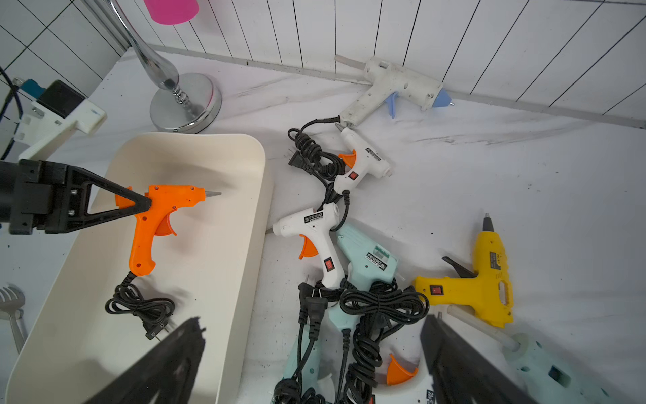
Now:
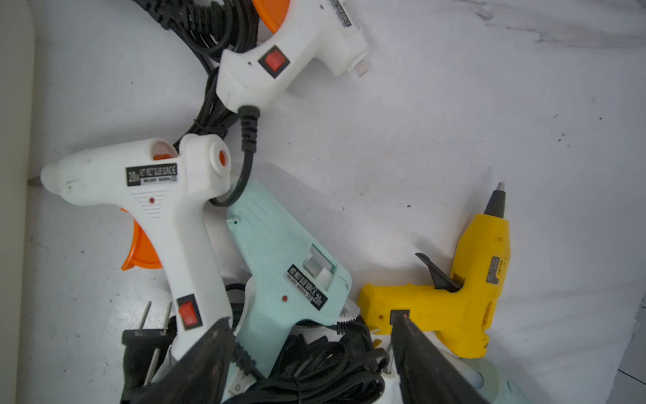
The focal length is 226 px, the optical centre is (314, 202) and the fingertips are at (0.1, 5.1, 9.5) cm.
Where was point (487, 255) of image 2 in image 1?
[486, 252]
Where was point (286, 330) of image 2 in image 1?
[369, 280]
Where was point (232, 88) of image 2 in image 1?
[340, 185]
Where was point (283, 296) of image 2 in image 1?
[365, 265]
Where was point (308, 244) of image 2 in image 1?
[374, 245]
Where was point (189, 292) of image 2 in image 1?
[329, 256]
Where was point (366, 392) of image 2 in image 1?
[414, 303]
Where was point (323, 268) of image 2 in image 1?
[383, 256]
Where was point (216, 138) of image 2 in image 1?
[334, 203]
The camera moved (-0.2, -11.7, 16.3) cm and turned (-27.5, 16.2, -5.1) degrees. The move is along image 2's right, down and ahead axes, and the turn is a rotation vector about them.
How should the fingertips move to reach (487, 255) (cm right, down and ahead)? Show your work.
Match in image 1: (486, 252)
Lens distortion: small
With the camera's turn undone = (486, 252) rotated by (27.5, -16.2, 5.1) degrees = (401, 152)
Shift in y = 152 - 255 = -103 px
Pixels from centre = 152 - 202 = -50 px
Depth = (focal length · move down - pixels from centre · move ahead) / shift = (226 · (-11.7) - (-50) · 16.3) / (-103) = (-2644.2 - (-815)) / (-103) = -1829.2 / (-103) = 17.8 cm
Right of the camera ≈ 13.6 cm
Down from the camera ≈ 3.9 cm
From the fingertips = (right, down, depth) - fingertips = (13.6, 3.9, 17.8) - (0.1, 5.1, 9.5) = (13.5, -1.2, 8.3) cm
Is that point where the fingertips would close? no
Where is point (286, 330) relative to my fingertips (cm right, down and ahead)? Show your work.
Match in image 1: (369, 280)
Lens distortion: small
With the camera's turn undone = (369, 280) rotated by (27.5, -16.2, 5.1) degrees = (300, 169)
Shift in y = 169 - 330 = -161 px
Pixels from centre = 169 - 202 = -33 px
Depth = (focal length · move down - pixels from centre · move ahead) / shift = (226 · (-11.7) - (-33) · 16.3) / (-161) = (-2644.2 - (-537.9)) / (-161) = -2106.3 / (-161) = 13.1 cm
Right of the camera ≈ -1.7 cm
Down from the camera ≈ 7.0 cm
From the fingertips = (right, down, depth) - fingertips = (-1.7, 7.0, 13.1) - (0.1, 5.1, 9.5) = (-1.8, 1.9, 3.6) cm
Is that point where the fingertips would close? no
